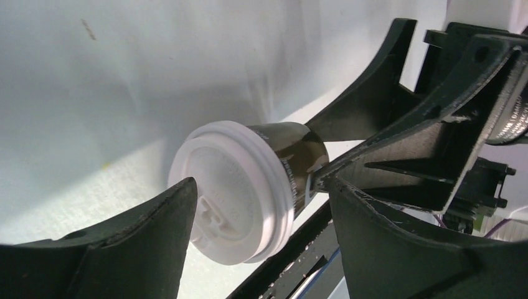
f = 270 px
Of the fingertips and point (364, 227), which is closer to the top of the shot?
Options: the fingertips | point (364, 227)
the fingertips
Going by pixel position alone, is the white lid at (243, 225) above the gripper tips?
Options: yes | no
no
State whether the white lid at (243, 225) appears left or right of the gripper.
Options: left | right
left
